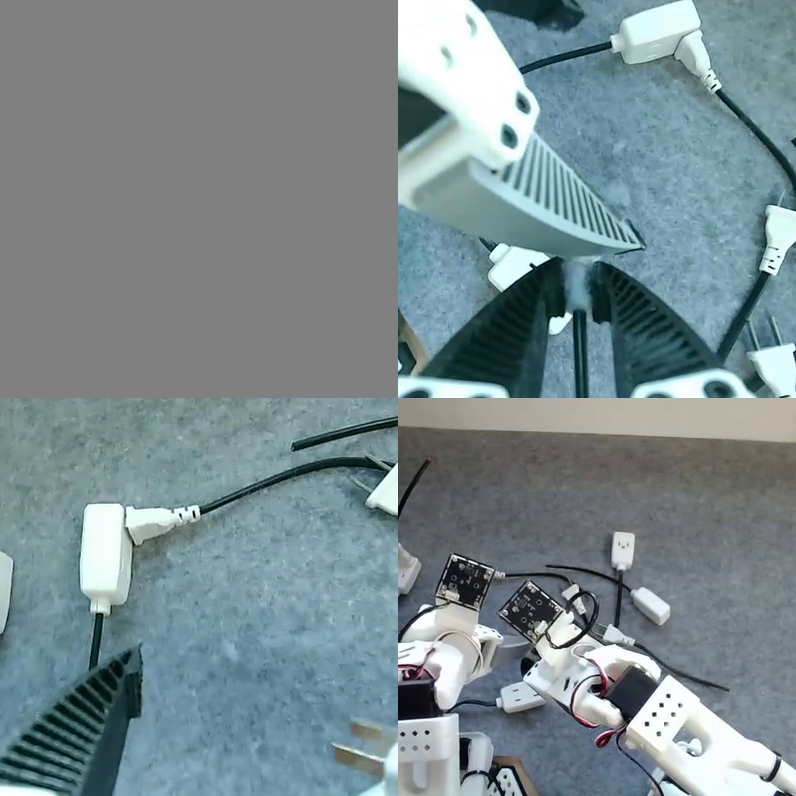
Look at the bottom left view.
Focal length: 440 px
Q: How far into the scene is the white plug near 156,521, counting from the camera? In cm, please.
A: The depth is 21.2 centimetres.
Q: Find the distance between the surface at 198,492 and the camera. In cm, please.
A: I'd estimate 22.4 centimetres.
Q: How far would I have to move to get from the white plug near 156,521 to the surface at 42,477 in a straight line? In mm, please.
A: Roughly 84 millimetres.
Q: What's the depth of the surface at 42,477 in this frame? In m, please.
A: 0.248 metres from the camera.
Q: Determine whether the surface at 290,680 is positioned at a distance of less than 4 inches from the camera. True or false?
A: false
